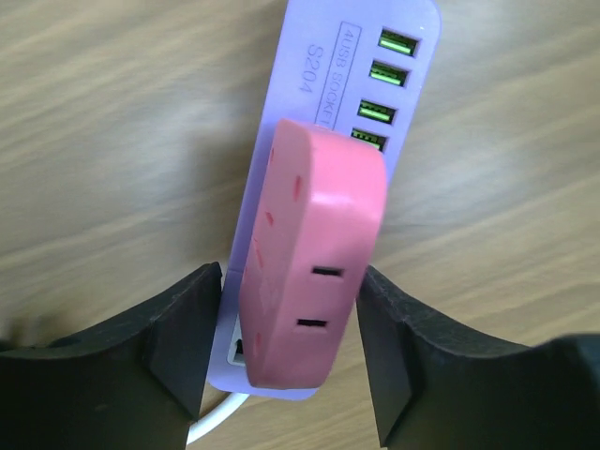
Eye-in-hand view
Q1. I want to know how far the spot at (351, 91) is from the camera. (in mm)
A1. ~116 millimeters

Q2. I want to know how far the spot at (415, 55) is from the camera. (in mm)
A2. ~114 millimeters

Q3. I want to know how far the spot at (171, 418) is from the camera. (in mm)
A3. ~94 millimeters

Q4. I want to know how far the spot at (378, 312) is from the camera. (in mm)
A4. ~109 millimeters

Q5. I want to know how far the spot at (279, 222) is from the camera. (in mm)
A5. ~101 millimeters

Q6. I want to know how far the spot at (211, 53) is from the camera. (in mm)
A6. ~137 millimeters

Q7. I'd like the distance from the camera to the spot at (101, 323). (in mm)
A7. ~88 millimeters

